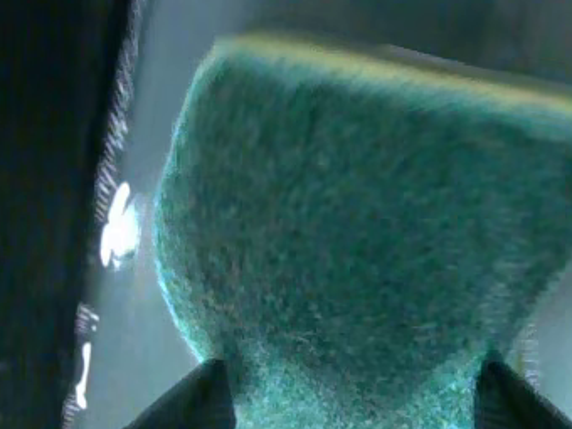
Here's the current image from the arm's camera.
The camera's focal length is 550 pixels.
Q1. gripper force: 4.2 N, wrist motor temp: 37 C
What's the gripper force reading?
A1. Gripper force is 4.2 N.

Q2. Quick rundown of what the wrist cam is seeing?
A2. A fuzzy green pad with a yellowish edge fills most of the blurry close-up, resting on a grey surface. There's a dark area along the left side with some bright glints beside it. Two dark gripper fingertips show at the bottom.

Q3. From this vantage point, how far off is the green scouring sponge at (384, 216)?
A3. 84 mm

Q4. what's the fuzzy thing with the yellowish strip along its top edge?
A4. It looks like a green scouring sponge.

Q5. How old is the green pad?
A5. Can't tell its age from a photo.

